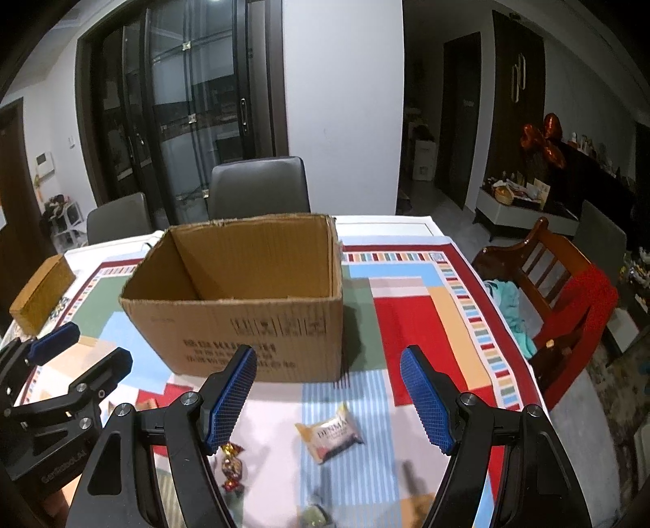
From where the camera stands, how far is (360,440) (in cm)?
22.7

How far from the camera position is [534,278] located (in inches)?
57.34

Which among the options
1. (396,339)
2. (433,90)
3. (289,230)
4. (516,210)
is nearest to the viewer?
(289,230)

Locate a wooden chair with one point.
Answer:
[549, 292]

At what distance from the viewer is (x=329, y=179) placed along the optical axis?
4.193 ft

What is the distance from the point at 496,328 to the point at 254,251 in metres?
0.386

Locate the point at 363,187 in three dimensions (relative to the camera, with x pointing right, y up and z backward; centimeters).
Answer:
(19.3, 50.8, -130.8)

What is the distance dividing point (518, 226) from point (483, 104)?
1236 millimetres

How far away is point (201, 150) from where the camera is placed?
4.045ft

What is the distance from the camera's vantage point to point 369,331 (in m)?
0.349

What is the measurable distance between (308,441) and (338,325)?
131 millimetres

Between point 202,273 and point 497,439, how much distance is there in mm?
388

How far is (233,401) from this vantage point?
3.29 inches

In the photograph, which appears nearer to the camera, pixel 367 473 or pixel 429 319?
pixel 367 473

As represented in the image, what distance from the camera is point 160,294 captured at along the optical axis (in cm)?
27.2

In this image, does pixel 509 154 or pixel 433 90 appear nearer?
pixel 509 154

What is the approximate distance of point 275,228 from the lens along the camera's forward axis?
305mm

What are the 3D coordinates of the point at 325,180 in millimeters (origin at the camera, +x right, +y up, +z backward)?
(-19, 538, -1281)

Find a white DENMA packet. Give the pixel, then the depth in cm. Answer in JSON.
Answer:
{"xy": [329, 435], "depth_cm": 21.4}
